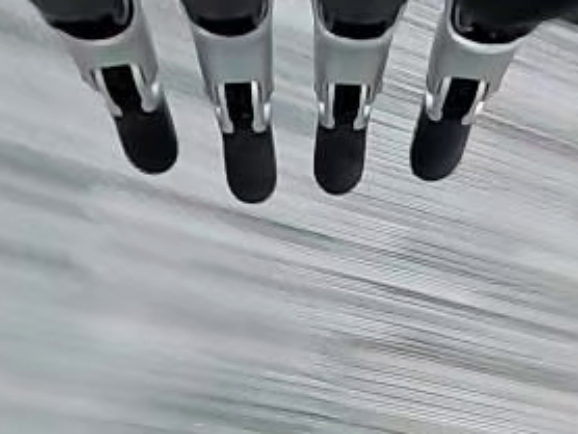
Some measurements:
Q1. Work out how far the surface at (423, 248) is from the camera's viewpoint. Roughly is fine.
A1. The distance between the lens and the surface at (423, 248) is 62 cm.

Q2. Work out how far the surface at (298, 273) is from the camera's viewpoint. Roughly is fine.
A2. The distance between the lens and the surface at (298, 273) is 58 cm.

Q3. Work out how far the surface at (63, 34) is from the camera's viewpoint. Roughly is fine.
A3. The distance between the lens and the surface at (63, 34) is 12 cm.

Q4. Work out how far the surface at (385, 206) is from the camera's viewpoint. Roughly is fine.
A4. The distance between the lens and the surface at (385, 206) is 61 cm.

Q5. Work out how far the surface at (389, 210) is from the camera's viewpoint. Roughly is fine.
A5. The distance between the lens and the surface at (389, 210) is 61 cm.

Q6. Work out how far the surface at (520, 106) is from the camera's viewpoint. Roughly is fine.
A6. The distance between the lens and the surface at (520, 106) is 65 cm.

